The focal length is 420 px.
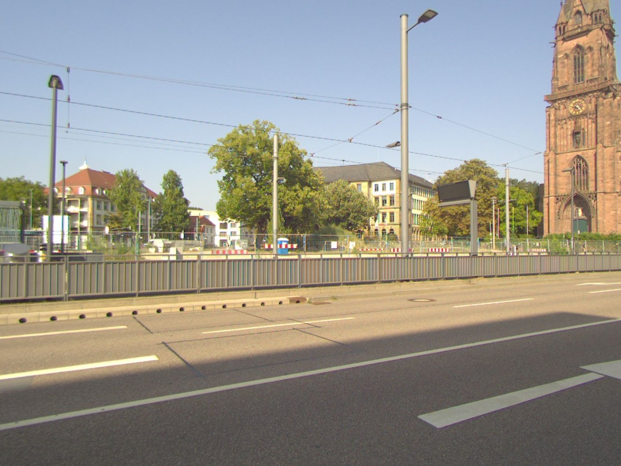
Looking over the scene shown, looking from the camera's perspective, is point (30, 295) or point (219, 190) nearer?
point (30, 295)

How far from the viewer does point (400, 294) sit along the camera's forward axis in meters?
12.1

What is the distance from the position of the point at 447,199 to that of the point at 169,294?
37.2 ft

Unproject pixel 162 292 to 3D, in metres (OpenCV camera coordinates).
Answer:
(-3.50, 1.37, 10.08)

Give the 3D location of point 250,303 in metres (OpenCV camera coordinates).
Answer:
(-1.45, 1.64, 10.28)

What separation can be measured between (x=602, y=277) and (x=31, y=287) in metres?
19.4

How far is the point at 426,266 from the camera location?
1446 centimetres

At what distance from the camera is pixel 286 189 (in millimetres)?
67147

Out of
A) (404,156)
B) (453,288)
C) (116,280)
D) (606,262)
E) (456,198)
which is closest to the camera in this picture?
(116,280)

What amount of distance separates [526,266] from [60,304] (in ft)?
53.8

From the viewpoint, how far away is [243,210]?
6635 centimetres

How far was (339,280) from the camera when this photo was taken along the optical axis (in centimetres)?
1271

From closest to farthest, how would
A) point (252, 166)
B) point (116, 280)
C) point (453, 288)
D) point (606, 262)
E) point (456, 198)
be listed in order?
point (116, 280) → point (453, 288) → point (456, 198) → point (606, 262) → point (252, 166)

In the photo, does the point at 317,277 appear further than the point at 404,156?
No

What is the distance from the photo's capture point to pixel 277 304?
1006 cm

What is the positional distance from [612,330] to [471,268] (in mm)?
9077

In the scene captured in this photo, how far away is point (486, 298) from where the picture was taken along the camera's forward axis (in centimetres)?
1064

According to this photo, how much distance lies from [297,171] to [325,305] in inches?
2736

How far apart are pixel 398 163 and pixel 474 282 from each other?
15.9 feet

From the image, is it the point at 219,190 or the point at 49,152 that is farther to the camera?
the point at 219,190

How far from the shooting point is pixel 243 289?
1099 centimetres

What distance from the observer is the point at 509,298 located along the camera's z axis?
10.4 metres

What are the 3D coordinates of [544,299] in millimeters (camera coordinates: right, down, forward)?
(5770, 1564, 10243)
